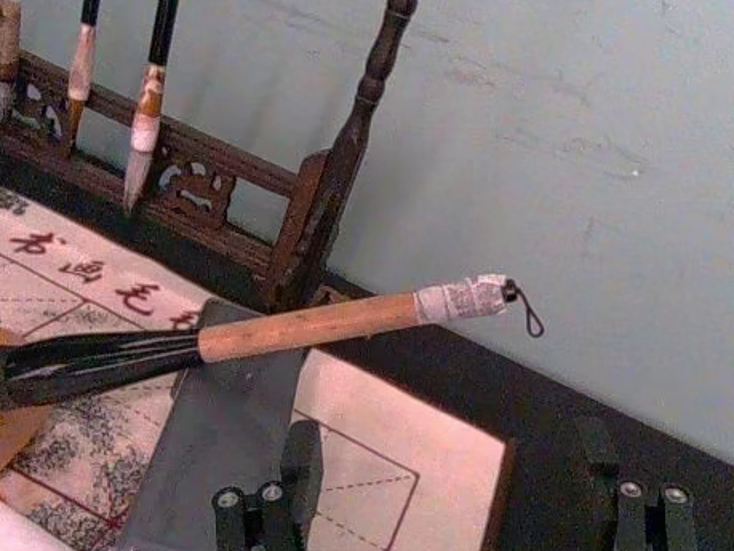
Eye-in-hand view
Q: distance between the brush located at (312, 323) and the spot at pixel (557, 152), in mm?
226
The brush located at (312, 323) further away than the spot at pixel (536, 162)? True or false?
false
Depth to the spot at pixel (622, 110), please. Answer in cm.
35.7
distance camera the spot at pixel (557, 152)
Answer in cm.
38.0
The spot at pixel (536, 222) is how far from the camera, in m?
0.403
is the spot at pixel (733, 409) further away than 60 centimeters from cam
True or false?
false
